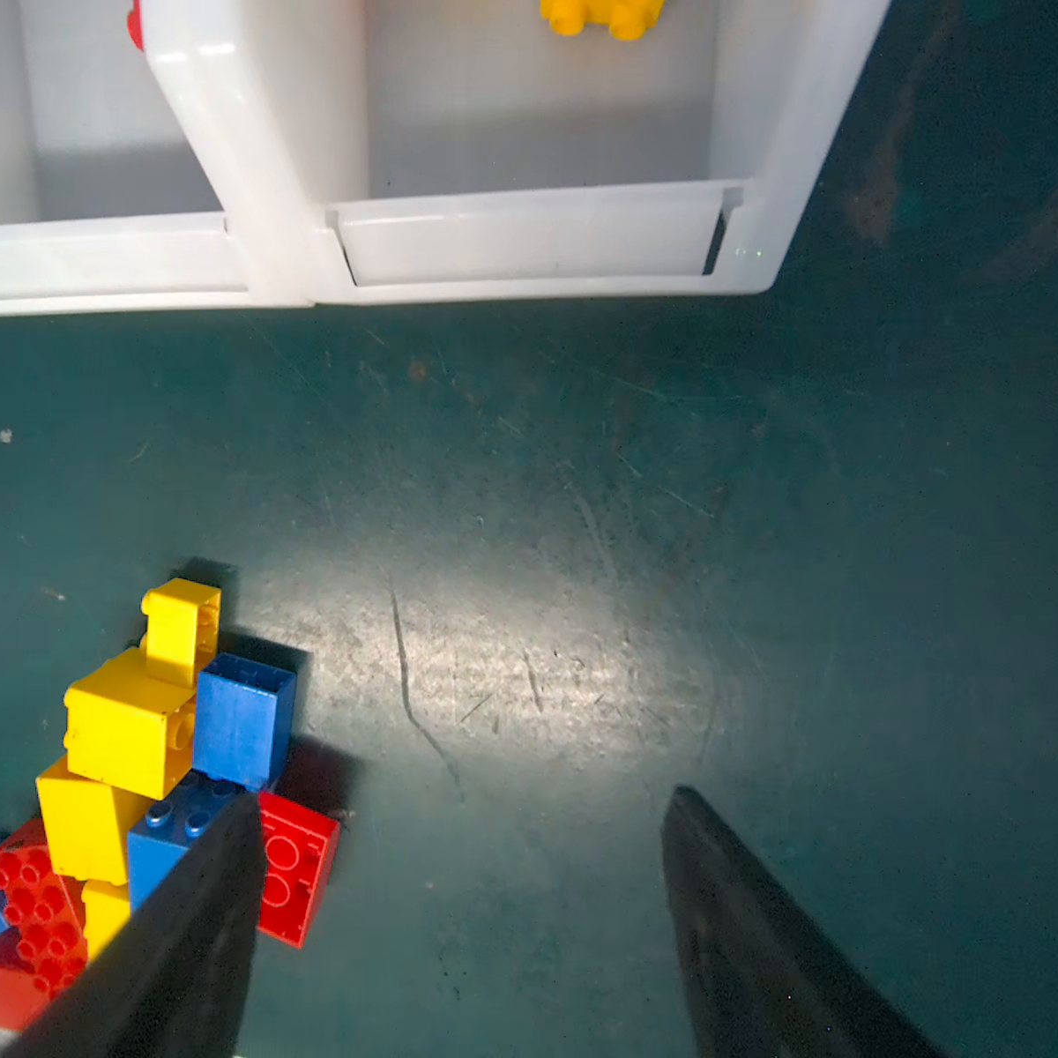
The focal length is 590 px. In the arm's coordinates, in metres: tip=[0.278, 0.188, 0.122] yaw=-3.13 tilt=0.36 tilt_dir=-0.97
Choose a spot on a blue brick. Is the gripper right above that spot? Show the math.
Blue brick: at (243, 721)
Going straight down, the gripper lands at: (508, 594)
Offset right in the image ≈ -0.094 m
Offset up in the image ≈ -0.047 m
Image right, in the arm's axes = (cos(yaw), sin(yaw)) = (cos(-3.13), sin(-3.13)) = (-1.000, -0.012)
Image up, in the arm's axes = (-sin(yaw), cos(yaw)) = (0.012, -1.000)
Move = offset right * image right + offset up * image up = -0.094 * (-1.000, -0.012) + (-0.047) * (0.012, -1.000) = (0.093, 0.048) m
Target = tip + move = (0.278, 0.188) + (0.093, 0.048) = (0.371, 0.236) m
Length of the move = sqrt(0.093^2 + 0.048^2) = 0.105 m
Lined up (within 0.02 m)? 0.105 >= 0.02, so no
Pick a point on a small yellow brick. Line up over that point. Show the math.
Small yellow brick: at (184, 607)
Going straight down, the gripper lands at: (508, 594)
Offset right in the image ≈ -0.114 m
Offset up in the image ≈ -0.008 m
Image right, in the arm's axes = (cos(yaw), sin(yaw)) = (cos(-3.13), sin(-3.13)) = (-1.000, -0.012)
Image up, in the arm's axes = (-sin(yaw), cos(yaw)) = (0.012, -1.000)
Move = offset right * image right + offset up * image up = -0.114 * (-1.000, -0.012) + (-0.008) * (0.012, -1.000) = (0.114, 0.009) m
Target = tip + move = (0.278, 0.188) + (0.114, 0.009) = (0.392, 0.197) m
Length of the move = sqrt(0.114^2 + 0.009^2) = 0.114 m
Already lined up (within 0.02 m)? 0.114 >= 0.02, so no
